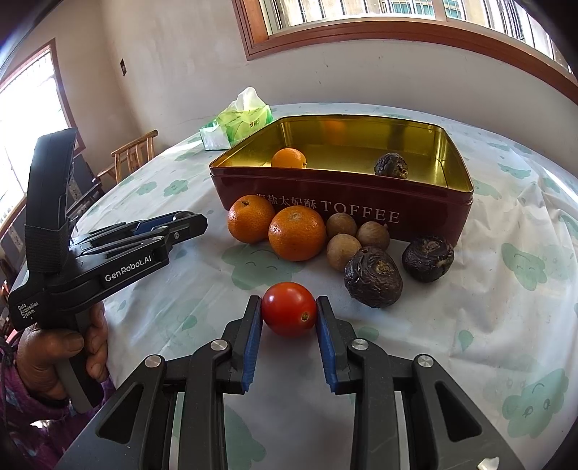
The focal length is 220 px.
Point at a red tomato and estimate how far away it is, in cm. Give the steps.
Location: (289, 309)
Edge pixels: (261, 309), (316, 309)
Apparent span = 316 − 261 = 55 px
Actual span ≈ 2.7 cm
Distance from the camera = focal length × actual span / apparent span = 220 × 2.7 / 55 = 10.8 cm
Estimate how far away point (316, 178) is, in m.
0.155
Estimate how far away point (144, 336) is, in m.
0.135
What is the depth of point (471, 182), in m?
0.112
